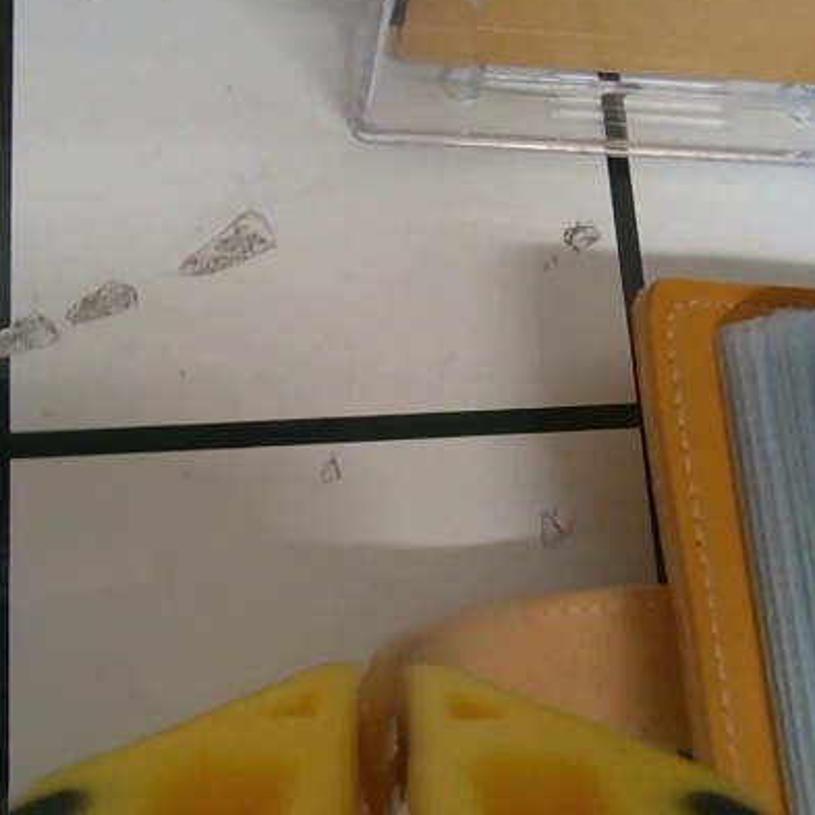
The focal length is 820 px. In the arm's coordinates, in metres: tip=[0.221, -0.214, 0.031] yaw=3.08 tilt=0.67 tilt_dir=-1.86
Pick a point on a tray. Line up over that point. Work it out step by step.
Tray: pixel (544, 108)
Going straight down, the gripper lands at: (353, 674)
Gap right in the image ≈ 0.032 m
Gap up in the image ≈ 0.090 m
Image right, in the arm's axes = (cos(yaw), sin(yaw)) = (cos(3.08), sin(3.08)) = (-0.998, 0.062)
Image up, in the arm's axes = (-sin(yaw), cos(yaw)) = (-0.062, -0.998)
Move = gap right × image right + gap up × image up = 0.032 × (-0.998, 0.062) + 0.090 × (-0.062, -0.998) = (-0.038, -0.088) m
Goal = tip + move = (0.221, -0.214) + (-0.038, -0.088) = (0.183, -0.302) m
Length of the move = √((-0.038)² + (-0.088)²) = 0.096 m
Lined up to begin with (within 0.02 m)? 0.096 ≥ 0.02, so no
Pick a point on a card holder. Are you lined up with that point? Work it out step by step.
Card holder: pixel (679, 525)
Going straight down, the gripper lands at: (353, 674)
Gap right in the image ≈ 0.044 m
Gap up in the image ≈ 0.021 m
Image right, in the arm's axes = (cos(yaw), sin(yaw)) = (cos(3.08), sin(3.08)) = (-0.998, 0.062)
Image up, in the arm's axes = (-sin(yaw), cos(yaw)) = (-0.062, -0.998)
Move = gap right × image right + gap up × image up = 0.044 × (-0.998, 0.062) + 0.021 × (-0.062, -0.998) = (-0.045, -0.018) m
Goal = tip + move = (0.221, -0.214) + (-0.045, -0.018) = (0.176, -0.232) m
Length of the move = √((-0.045)² + (-0.018)²) = 0.048 m
Lined up (within 0.02 m)? 0.048 ≥ 0.02, so no
